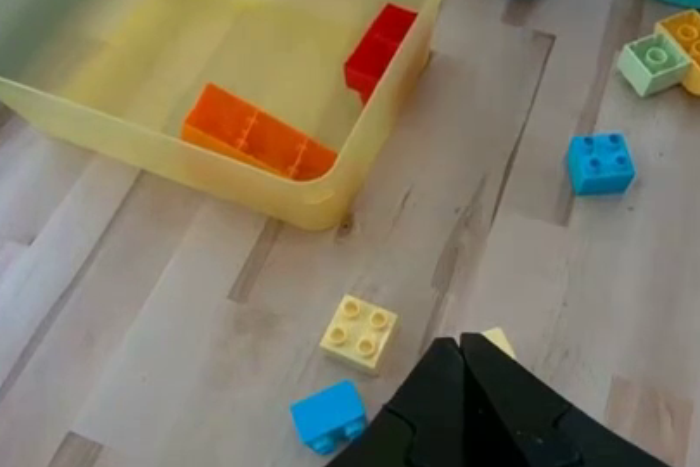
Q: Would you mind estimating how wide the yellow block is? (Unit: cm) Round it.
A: 3 centimetres.
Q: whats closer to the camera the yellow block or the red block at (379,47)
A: The yellow block.
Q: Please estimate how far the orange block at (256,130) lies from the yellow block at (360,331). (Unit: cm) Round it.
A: 13 centimetres.
